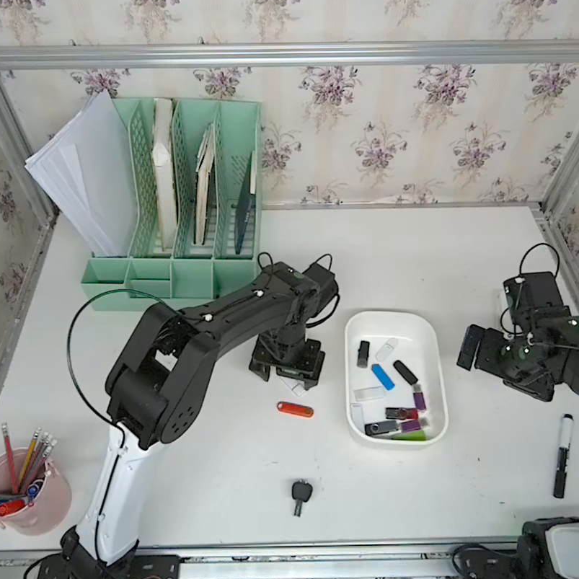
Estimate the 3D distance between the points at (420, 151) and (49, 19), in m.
0.780
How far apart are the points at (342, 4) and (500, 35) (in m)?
0.305
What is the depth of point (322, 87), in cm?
105.9
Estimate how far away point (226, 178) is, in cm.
120.4
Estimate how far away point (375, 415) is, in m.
0.908
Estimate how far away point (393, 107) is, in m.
1.095
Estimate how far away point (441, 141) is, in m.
1.162
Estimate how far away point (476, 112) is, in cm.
109.9
